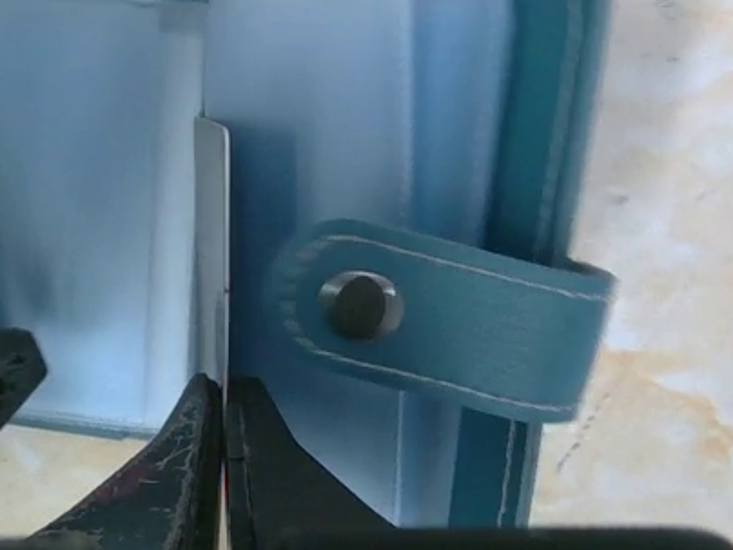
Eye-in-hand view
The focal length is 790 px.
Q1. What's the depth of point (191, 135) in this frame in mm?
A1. 167 millimeters

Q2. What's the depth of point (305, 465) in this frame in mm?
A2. 98 millimeters

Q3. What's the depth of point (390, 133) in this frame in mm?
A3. 137 millimeters

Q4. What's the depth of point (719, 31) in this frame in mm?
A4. 168 millimeters

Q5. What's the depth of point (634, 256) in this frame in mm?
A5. 178 millimeters

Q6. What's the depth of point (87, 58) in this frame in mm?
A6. 163 millimeters

